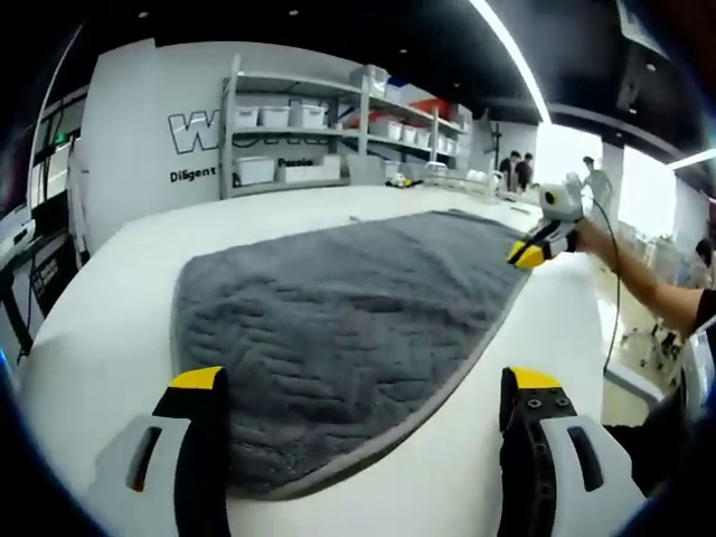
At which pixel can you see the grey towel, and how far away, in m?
[347, 302], 0.208 m

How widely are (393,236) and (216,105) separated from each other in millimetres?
2711

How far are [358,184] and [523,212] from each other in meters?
1.642

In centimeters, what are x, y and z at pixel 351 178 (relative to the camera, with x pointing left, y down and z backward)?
(10.7, -86.6, -220.8)

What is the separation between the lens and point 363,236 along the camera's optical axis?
395mm

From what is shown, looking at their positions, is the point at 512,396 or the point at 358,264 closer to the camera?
the point at 512,396

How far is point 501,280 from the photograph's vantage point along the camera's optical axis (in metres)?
0.265

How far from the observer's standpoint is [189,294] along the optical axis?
19.6 cm

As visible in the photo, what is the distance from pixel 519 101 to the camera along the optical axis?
3364 mm

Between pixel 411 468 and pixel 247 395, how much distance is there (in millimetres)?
96

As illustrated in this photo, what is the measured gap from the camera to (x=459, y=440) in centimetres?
9.3

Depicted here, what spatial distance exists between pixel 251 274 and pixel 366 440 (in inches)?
8.41

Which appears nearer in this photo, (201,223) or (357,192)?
(201,223)

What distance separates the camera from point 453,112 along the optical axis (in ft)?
13.827

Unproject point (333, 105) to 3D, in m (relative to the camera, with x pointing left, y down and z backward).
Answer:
(0.395, -2.214, -2.699)

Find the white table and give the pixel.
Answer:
(95,336)

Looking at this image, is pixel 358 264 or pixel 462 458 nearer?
pixel 462 458

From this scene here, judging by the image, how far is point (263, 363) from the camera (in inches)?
5.31

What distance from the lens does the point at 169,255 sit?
0.302 meters
